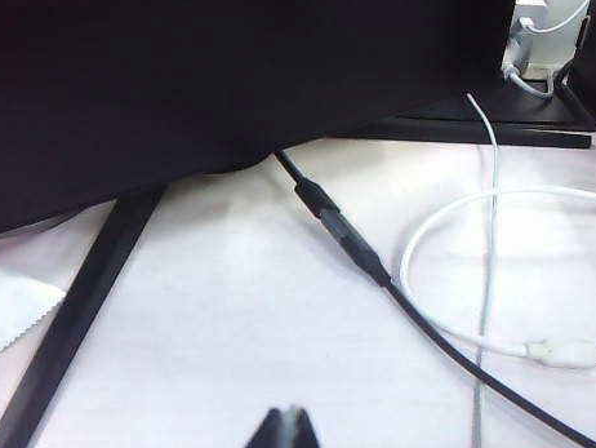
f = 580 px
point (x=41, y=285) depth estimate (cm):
31.3
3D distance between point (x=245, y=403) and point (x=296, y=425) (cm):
2.5
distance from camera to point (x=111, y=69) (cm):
28.1
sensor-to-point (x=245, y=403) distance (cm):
26.3
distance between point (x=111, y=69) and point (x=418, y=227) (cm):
19.6
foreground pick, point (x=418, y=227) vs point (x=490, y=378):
point (x=490, y=378)
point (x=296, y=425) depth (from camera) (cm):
25.3
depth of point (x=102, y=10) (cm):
26.4
